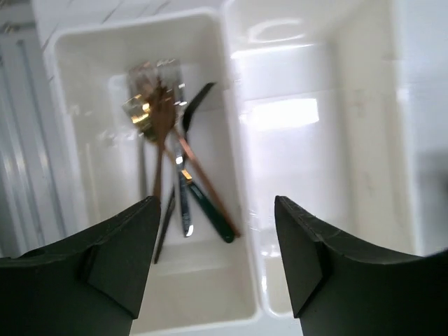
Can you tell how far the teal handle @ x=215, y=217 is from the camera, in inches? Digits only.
12.2
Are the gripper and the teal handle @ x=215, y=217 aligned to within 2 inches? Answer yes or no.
no
